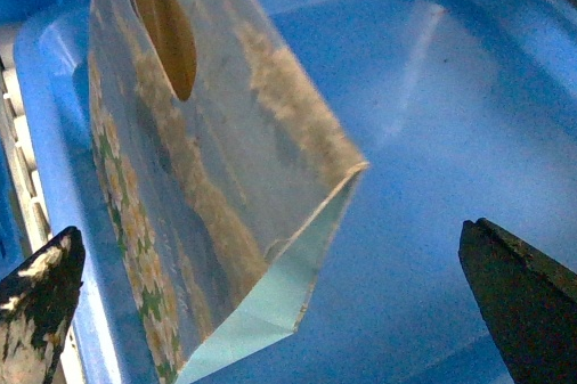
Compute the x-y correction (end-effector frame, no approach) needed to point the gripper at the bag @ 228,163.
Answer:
1 centimeter to the left, 2 centimeters up
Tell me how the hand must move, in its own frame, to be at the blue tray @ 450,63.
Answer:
14 centimeters to the right; 5 centimeters down; 22 centimeters forward
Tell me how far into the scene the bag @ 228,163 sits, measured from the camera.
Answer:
9 centimeters
